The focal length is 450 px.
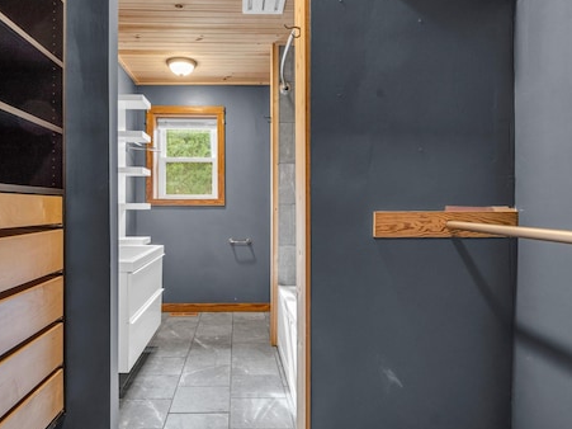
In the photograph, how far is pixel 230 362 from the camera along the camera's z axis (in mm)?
3021

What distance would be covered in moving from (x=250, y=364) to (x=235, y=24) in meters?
2.33

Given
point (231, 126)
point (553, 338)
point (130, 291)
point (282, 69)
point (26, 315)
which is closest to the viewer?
point (26, 315)

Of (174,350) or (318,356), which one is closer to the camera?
(318,356)

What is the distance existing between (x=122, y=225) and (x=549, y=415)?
2934mm

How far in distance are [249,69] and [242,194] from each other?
1.25m

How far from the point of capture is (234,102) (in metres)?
4.56

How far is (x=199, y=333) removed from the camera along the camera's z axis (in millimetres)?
3738

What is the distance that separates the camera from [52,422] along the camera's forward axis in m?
1.49

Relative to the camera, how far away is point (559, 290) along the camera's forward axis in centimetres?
152

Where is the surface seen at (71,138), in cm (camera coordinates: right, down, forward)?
(-79, -28, 160)

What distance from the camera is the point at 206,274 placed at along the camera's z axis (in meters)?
4.53

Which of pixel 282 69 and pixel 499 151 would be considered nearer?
pixel 499 151

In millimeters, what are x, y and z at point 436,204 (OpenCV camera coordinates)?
(567, -36, 1732)

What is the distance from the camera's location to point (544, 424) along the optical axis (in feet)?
5.20

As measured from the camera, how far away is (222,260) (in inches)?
179

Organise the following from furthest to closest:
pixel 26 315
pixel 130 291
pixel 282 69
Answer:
1. pixel 282 69
2. pixel 130 291
3. pixel 26 315

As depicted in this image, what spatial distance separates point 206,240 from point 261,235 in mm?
577

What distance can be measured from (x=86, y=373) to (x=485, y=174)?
1.67 meters

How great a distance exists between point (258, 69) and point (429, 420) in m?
3.27

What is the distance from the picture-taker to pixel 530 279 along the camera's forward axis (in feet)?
5.46

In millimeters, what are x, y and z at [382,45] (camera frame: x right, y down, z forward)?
(358, -637, 1705)

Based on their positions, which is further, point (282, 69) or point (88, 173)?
point (282, 69)
